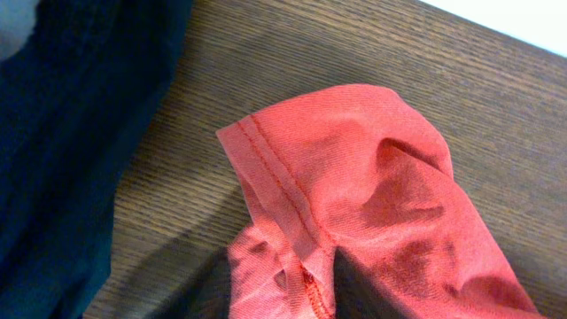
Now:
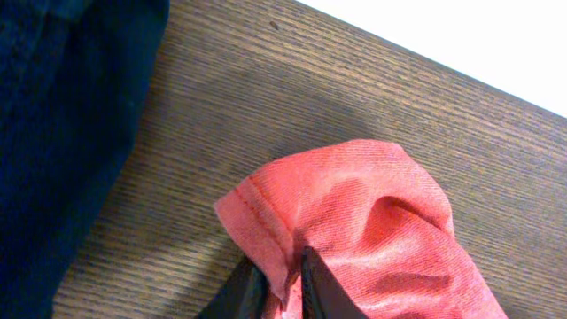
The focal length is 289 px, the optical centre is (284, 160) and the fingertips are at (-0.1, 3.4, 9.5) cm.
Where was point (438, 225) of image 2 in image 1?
[434, 164]
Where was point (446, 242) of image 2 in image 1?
[440, 178]
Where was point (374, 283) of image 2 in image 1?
[373, 217]
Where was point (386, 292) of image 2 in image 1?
[385, 226]
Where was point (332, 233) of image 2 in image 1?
[329, 168]
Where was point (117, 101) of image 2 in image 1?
[159, 40]
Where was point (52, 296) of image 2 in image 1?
[113, 198]
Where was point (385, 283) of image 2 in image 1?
[384, 217]
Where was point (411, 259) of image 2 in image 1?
[407, 193]
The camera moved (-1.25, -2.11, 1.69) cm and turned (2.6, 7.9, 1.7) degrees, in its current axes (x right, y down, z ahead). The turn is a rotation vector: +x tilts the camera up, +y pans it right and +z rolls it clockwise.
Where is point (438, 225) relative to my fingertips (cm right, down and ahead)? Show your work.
Same point in image 1: (434, 164)
Lens distortion: small
With the camera's turn undone = (434, 164) rotated by (-2.6, -7.9, -1.7) degrees = (387, 173)
Disparity in y = 173 − 225 = -52 px
Pixels from centre = 173 − 160 = 13 px
Depth = (focal length × move down − pixels from centre × move ahead) ÷ disparity = (289 × (-2.11) − 13 × 1.69) ÷ (-52) = (-609.79 − 21.97) ÷ (-52) = -631.76 ÷ (-52) = 12.1 cm
Right of the camera = (x − centre x) × depth ÷ focal length = (438 − 284) × 12.1 ÷ 289 = 6.4 cm
Down from the camera = (y − centre y) × depth ÷ focal length = (225 − 160) × 12.1 ÷ 289 = 2.7 cm
From the fingertips = (right, down, depth) − fingertips = (6.4, 2.7, 12.1) − (-0.1, 3.4, 9.5) = (6.5, -0.7, 2.6) cm
Would closing now pinch that exact spot? no
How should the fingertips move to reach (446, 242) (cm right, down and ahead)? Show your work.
Same point in image 1: (440, 178)
Lens distortion: small
With the camera's turn undone = (440, 178) rotated by (-2.6, -7.9, -1.7) degrees = (393, 186)
Disparity in y = 186 − 242 = -56 px
Pixels from centre = 186 − 160 = 26 px
Depth = (focal length × move down − pixels from centre × move ahead) ÷ disparity = (289 × (-2.11) − 26 × 1.69) ÷ (-56) = (-609.79 − 43.94) ÷ (-56) = -653.73 ÷ (-56) = 11.7 cm
Right of the camera ≈ 6.7 cm
Down from the camera ≈ 3.4 cm
From the fingertips = (right, down, depth) − fingertips = (6.7, 3.4, 11.7) − (-0.1, 3.4, 9.5) = (6.8, 0.0, 2.2) cm
Would closing now pinch that exact spot? no
